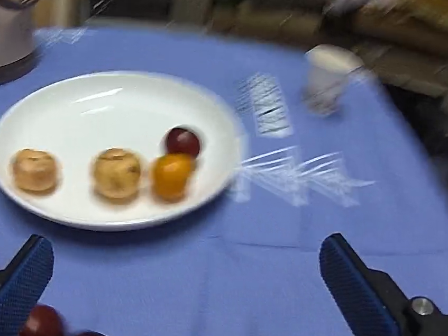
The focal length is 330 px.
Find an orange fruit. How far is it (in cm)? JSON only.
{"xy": [171, 169], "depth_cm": 27.4}
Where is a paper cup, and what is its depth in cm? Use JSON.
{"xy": [329, 64], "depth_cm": 41.0}
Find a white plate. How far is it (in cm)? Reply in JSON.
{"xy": [80, 117], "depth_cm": 38.5}
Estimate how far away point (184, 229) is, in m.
0.27
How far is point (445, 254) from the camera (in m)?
0.25
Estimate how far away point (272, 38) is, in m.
1.31
